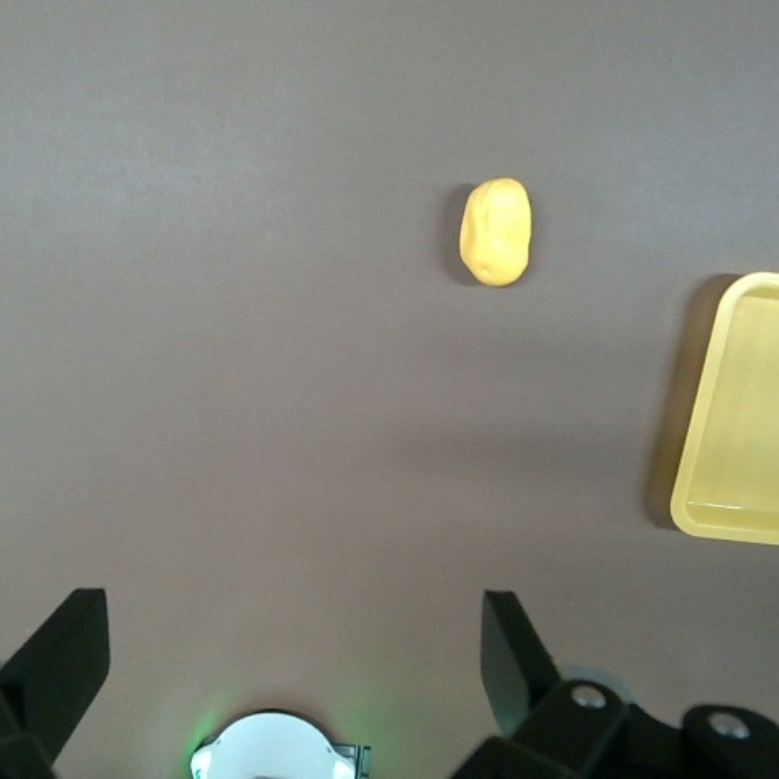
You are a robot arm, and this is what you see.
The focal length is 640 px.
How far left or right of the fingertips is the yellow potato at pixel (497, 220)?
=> 14.0 cm right
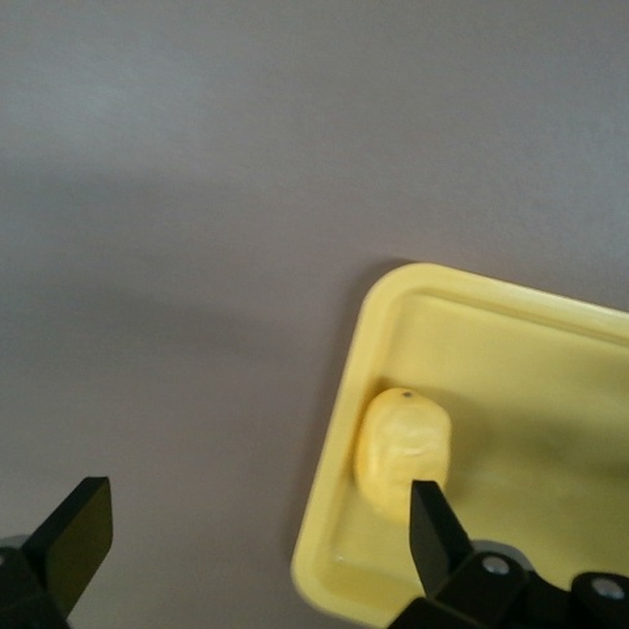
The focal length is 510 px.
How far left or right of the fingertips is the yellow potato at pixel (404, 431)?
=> 7.4 cm right
